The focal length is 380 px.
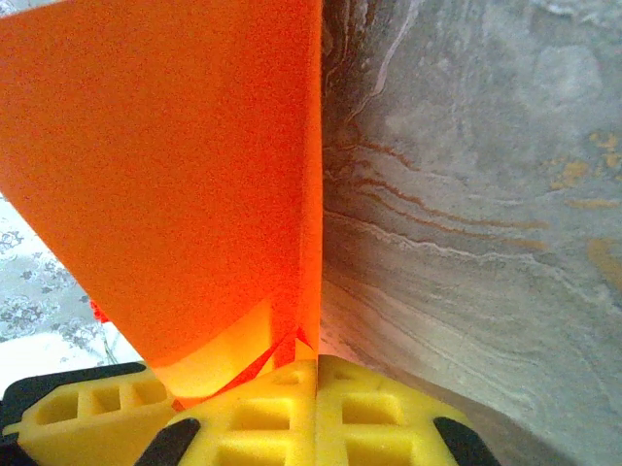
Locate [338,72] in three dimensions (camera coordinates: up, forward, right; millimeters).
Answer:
(38, 90, 6)

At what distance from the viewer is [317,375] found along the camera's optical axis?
80 mm

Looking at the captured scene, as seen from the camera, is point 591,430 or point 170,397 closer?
point 591,430

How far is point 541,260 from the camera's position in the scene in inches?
2.47

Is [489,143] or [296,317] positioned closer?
[489,143]

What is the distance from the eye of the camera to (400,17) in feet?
0.243

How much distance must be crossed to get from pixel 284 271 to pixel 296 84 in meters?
0.046

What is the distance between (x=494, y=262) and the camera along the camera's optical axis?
6.9cm

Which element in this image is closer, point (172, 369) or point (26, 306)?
point (172, 369)

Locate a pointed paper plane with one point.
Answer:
(176, 165)

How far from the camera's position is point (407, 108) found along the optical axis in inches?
3.04

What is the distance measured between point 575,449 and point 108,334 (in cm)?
62.8

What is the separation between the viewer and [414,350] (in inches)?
3.51

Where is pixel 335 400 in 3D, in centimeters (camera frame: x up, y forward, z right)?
(-3.1, 7.0, 0.4)

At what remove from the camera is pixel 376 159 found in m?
0.086

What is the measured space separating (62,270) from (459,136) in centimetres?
64.7

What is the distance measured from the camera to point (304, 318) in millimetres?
98

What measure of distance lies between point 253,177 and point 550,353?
0.068 metres
